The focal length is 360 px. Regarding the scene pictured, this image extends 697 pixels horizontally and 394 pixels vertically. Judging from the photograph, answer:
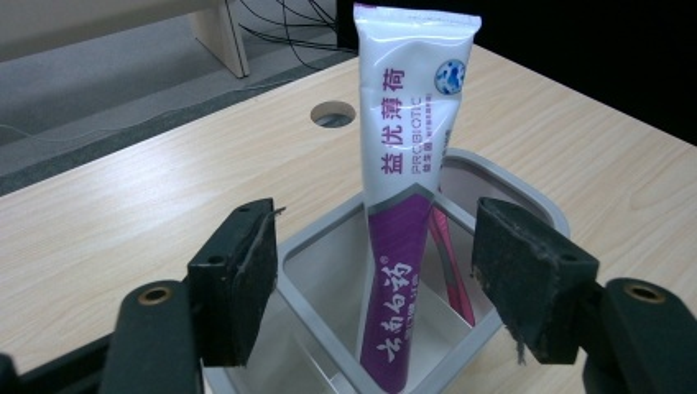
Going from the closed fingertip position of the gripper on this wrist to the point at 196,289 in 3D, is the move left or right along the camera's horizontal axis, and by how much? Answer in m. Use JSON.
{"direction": "left", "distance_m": 0.039}

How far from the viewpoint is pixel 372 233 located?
0.489ft

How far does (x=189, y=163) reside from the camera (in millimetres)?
342

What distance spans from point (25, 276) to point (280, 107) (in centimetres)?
26.6

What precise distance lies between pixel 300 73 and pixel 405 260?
1.578 metres

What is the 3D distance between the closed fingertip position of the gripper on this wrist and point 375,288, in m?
0.051

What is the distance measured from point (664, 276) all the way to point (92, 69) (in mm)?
2069

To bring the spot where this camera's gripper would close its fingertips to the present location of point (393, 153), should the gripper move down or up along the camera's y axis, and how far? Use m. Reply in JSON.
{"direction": "up", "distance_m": 0.024}

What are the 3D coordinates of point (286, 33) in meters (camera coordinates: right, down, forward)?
(-0.313, -0.829, 1.799)

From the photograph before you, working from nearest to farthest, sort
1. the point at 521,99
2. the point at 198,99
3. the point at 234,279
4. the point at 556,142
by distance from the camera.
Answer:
the point at 234,279 < the point at 556,142 < the point at 521,99 < the point at 198,99

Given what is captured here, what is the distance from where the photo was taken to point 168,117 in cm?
139.1

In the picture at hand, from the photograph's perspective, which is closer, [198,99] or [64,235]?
[64,235]

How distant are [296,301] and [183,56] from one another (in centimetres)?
189.3

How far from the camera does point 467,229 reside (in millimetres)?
153

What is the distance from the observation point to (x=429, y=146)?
0.136 metres

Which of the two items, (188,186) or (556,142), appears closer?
(188,186)

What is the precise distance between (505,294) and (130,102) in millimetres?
1709

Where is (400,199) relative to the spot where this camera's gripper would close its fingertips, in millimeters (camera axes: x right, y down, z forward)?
(10, -7, 25)

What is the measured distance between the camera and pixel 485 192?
180 millimetres

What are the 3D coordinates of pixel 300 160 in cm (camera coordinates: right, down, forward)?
(-4.7, -3.6, 34.4)

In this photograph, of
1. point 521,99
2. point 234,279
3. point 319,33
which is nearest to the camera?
point 234,279

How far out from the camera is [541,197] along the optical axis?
161 mm

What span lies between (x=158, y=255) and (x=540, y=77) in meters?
0.458

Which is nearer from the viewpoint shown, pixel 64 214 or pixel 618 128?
pixel 64 214

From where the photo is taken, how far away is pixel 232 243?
0.075m

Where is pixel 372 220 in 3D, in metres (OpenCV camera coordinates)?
(0.010, 0.010, 0.146)

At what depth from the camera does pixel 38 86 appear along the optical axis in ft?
5.026
